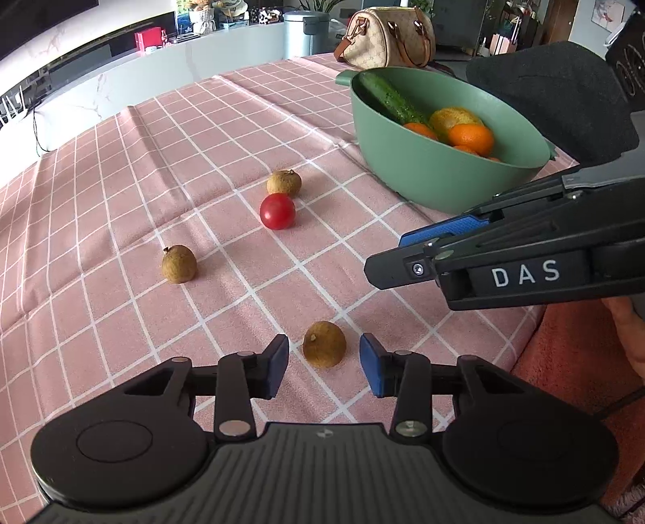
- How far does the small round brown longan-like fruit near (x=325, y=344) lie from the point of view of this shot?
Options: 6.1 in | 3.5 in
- 6.1 in
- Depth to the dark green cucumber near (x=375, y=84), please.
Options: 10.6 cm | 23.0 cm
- 23.0 cm
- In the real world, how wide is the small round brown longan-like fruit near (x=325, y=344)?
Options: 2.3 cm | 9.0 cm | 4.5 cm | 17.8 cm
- 2.3 cm
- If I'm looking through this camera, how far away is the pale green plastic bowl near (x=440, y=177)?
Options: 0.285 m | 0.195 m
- 0.195 m
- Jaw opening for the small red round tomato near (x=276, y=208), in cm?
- 2.6 cm
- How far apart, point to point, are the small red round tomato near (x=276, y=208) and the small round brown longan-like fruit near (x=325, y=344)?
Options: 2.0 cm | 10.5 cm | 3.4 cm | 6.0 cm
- 10.5 cm
